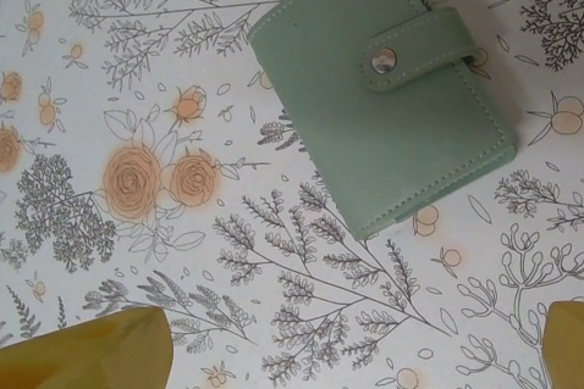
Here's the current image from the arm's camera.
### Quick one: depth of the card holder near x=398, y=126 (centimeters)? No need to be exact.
Roughly 19 centimeters.

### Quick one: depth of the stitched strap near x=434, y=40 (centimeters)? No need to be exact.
Roughly 18 centimeters.

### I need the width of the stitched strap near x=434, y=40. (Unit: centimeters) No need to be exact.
Around 2 centimeters across.

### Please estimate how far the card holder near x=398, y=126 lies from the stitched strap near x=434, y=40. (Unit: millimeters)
36 millimeters or so.

